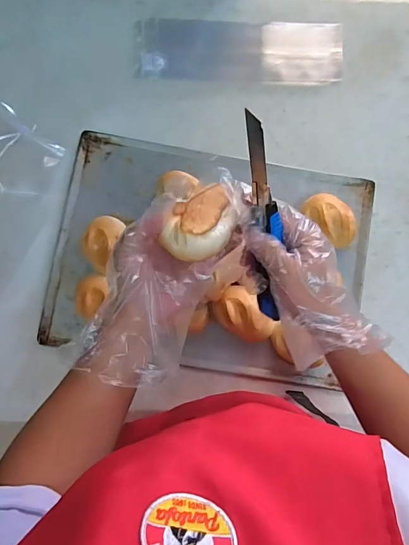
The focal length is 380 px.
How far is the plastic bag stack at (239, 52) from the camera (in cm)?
60.8
